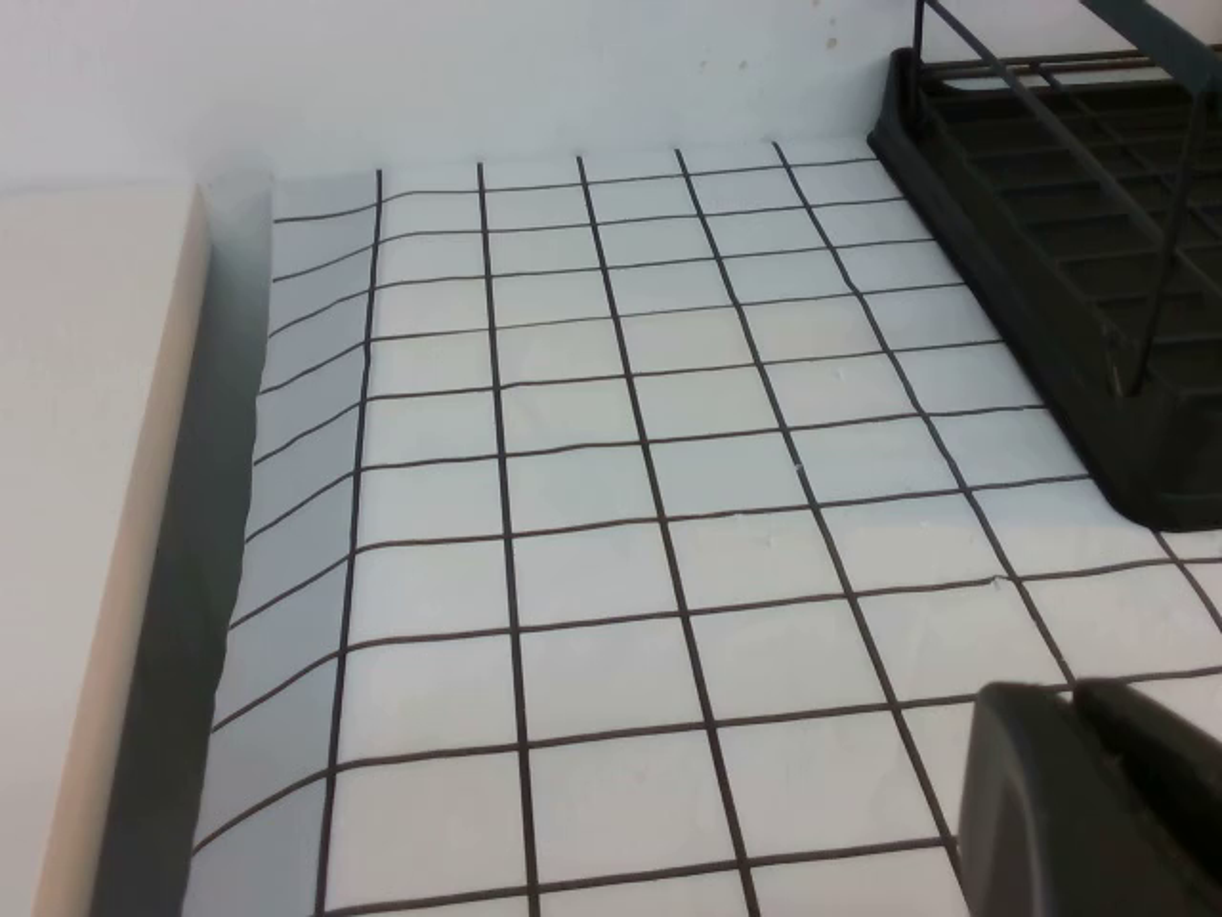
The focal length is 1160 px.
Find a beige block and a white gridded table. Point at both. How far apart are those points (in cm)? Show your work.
Beige block: at (77, 537), depth ≈ 36.2 cm
White gridded table: at (575, 497), depth ≈ 37.3 cm
Offset in the image plane ≈ 15.4 cm
Depth offset = 37.3 - 36.2 = 1.1 cm
Straight-line distance = sqrt(offset in the image plane^2 + depth offset^2) = sqrt(15.4^2 + 1.1^2) = 15.4 cm
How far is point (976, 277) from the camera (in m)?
0.457
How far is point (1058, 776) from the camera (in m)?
0.092
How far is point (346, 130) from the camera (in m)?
0.536
